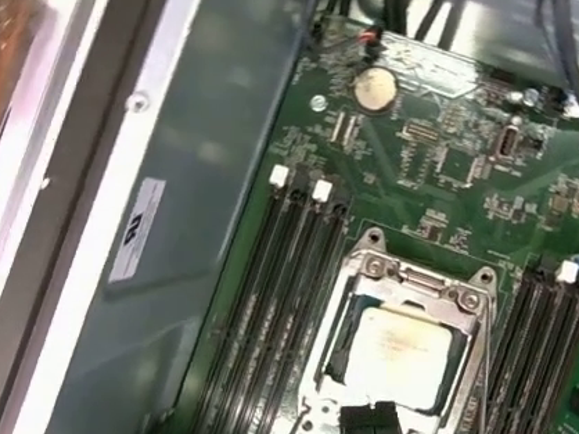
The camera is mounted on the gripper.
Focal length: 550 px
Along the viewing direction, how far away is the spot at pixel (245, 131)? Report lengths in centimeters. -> ~23.1 cm.
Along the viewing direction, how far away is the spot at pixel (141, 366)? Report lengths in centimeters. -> ~21.2 cm.
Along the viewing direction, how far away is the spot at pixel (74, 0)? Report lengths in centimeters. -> ~30.3 cm.
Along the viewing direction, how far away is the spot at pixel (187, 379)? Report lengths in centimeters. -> ~26.8 cm.
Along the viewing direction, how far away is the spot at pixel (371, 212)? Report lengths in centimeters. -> ~25.9 cm.
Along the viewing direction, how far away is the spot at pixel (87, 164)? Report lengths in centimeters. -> ~11.8 cm.
